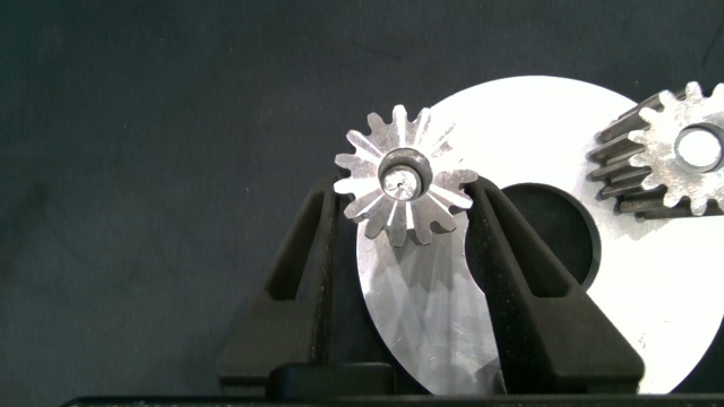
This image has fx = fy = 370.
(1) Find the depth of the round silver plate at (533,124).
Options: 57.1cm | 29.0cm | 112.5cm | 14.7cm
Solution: 14.7cm
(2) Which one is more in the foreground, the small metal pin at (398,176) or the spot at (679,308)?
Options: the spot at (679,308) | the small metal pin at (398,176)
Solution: the small metal pin at (398,176)
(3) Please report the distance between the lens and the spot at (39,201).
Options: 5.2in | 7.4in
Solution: 7.4in
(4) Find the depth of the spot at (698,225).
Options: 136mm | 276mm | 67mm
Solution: 136mm
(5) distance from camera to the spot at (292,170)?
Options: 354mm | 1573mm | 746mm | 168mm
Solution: 168mm
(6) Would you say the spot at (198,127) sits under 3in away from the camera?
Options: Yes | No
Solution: No
